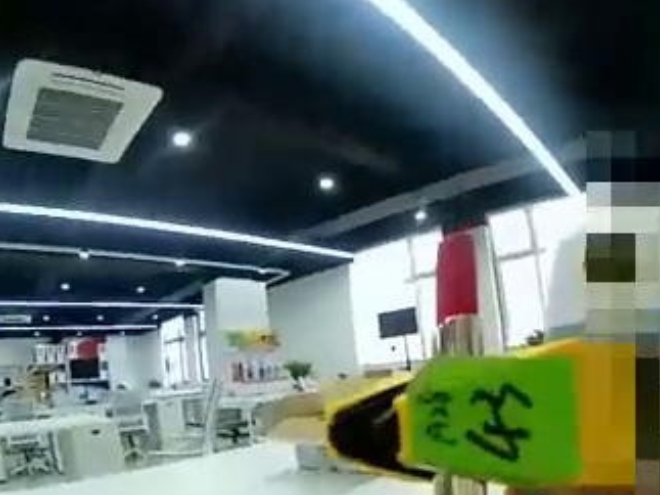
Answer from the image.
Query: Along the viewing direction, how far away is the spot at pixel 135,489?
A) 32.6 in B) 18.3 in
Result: A
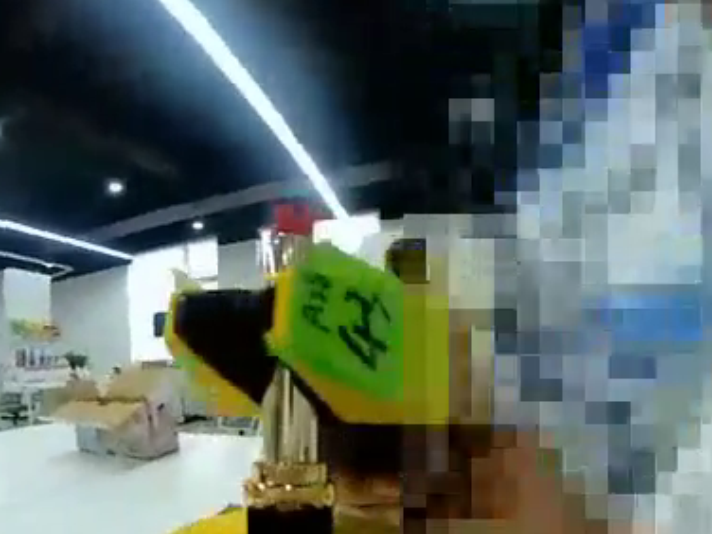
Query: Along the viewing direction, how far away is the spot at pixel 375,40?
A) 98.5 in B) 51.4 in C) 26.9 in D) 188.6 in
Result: A
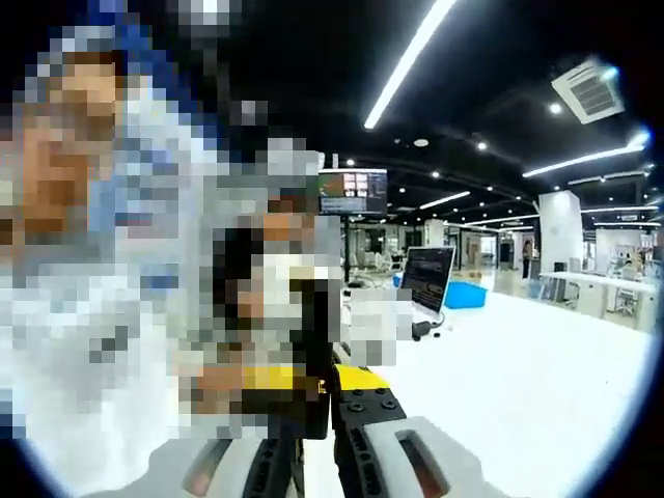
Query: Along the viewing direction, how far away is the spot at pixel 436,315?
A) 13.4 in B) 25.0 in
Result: B
